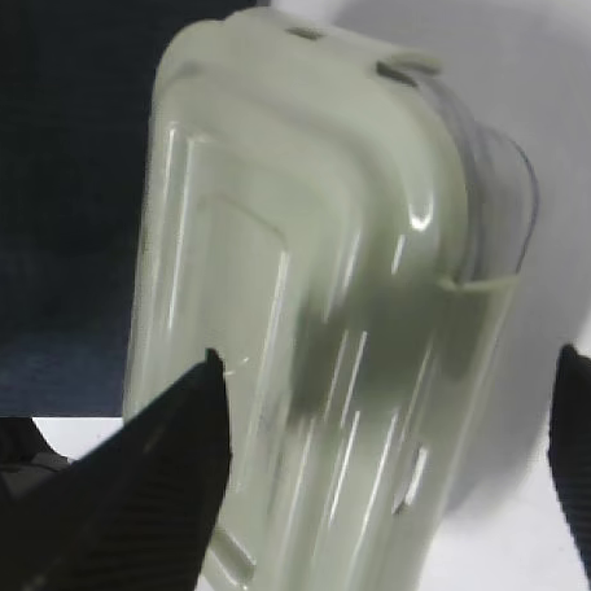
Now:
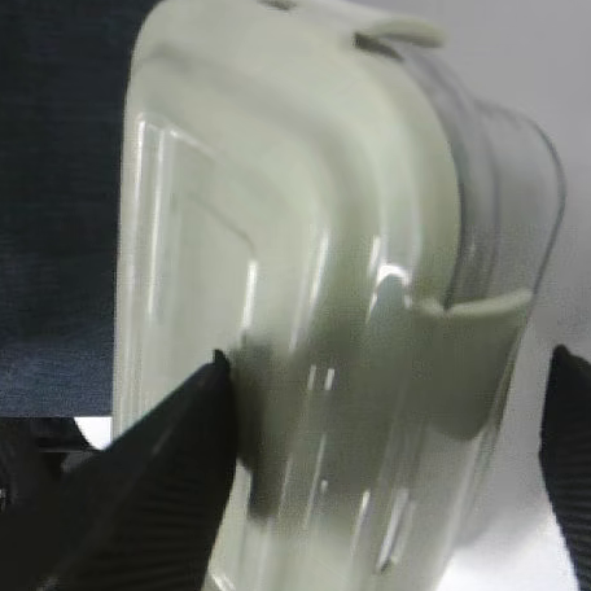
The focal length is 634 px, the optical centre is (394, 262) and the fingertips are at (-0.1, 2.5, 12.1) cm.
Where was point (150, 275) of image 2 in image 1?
[175, 269]
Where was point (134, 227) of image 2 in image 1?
[160, 225]
